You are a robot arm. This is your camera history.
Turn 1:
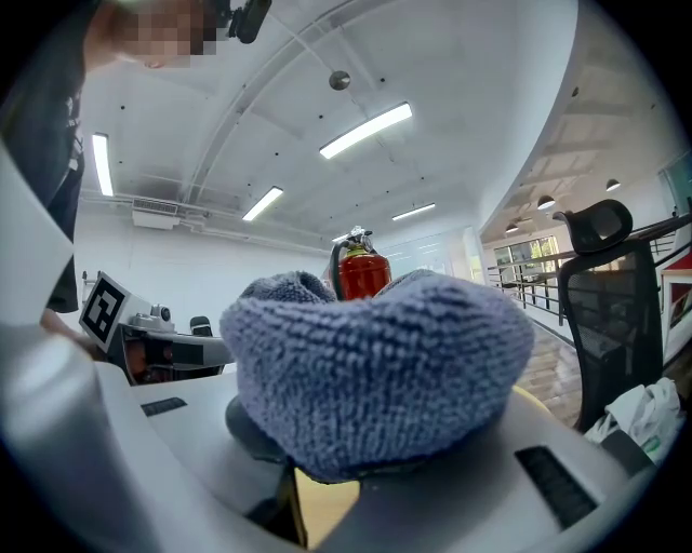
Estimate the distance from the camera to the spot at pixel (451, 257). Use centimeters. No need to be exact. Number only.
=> 457
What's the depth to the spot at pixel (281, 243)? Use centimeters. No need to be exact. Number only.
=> 471
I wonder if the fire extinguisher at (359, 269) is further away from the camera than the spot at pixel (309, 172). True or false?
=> False
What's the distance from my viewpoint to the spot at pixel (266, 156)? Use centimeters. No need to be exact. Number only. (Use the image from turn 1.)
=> 249
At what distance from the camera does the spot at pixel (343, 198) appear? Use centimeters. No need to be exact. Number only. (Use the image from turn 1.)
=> 456
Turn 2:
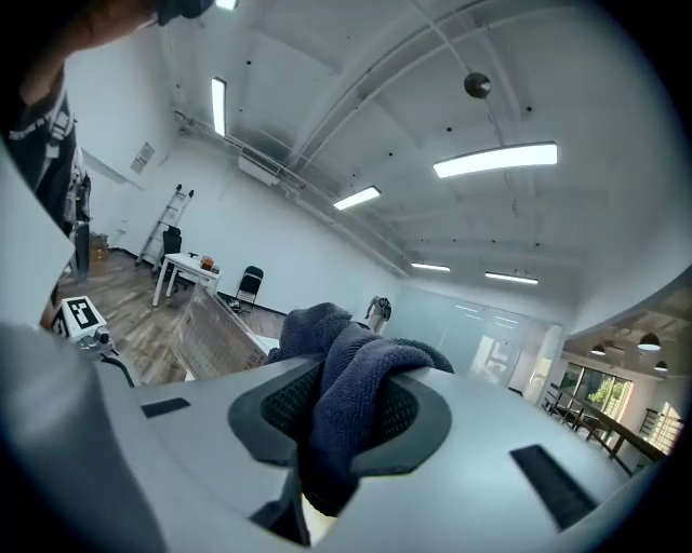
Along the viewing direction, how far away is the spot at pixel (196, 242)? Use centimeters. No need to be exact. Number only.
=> 294
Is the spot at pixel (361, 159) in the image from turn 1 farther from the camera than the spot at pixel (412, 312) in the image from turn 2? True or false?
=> False
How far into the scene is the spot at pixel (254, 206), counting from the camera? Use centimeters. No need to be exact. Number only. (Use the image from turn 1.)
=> 271
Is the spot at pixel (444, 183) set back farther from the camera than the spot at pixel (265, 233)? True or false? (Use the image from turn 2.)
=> False
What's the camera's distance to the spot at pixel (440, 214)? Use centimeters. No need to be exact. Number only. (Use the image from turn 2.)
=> 340
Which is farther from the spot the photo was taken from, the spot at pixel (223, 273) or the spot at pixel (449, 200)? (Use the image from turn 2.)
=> spot at pixel (223, 273)
